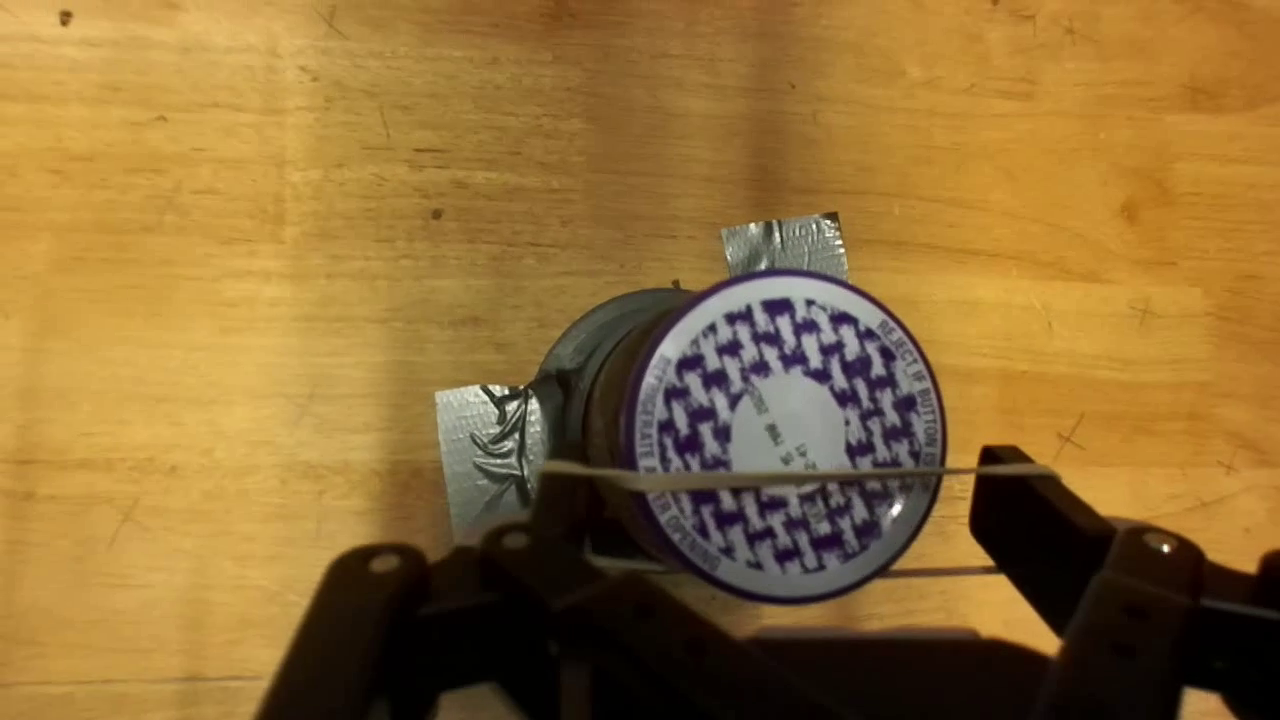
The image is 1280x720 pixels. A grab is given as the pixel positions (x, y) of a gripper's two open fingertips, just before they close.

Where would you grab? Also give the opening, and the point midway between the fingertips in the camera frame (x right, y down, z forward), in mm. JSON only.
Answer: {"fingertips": [[727, 627], [757, 246]], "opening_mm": 84, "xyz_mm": [22, 15, 161]}

